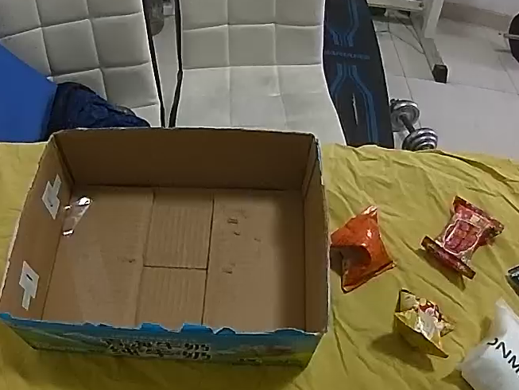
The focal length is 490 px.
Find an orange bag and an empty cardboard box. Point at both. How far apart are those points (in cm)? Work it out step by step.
Orange bag: at (358, 247), depth ≈ 58.6 cm
Empty cardboard box: at (36, 238), depth ≈ 55.3 cm
Gap in the image plane ≈ 39.1 cm
Depth gap = 58.6 - 55.3 = 3.3 cm
Total distance = √(gap in the image plane² + depth gap²) = √(39.1² + 3.3²) = 39.2 cm
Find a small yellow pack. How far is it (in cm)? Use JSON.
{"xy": [423, 329], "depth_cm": 53.9}
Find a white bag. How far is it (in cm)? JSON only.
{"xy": [508, 373], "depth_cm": 48.9}
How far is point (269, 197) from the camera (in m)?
0.657
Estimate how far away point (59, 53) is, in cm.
107.2
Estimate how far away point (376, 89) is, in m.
1.652
